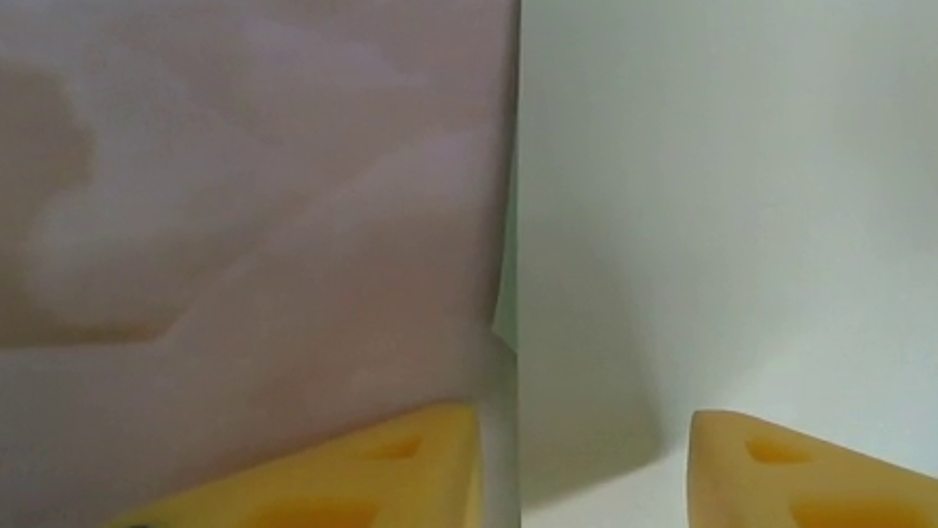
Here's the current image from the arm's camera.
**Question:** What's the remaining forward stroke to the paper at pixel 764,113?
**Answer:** About 26 millimetres.

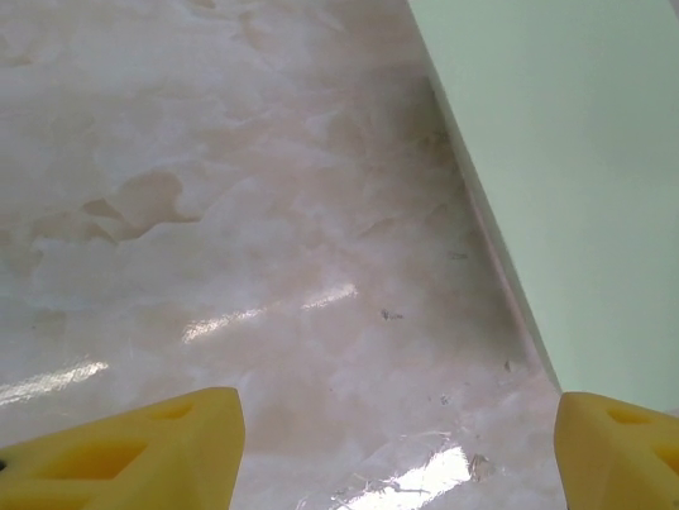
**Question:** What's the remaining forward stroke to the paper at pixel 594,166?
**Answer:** About 127 millimetres.

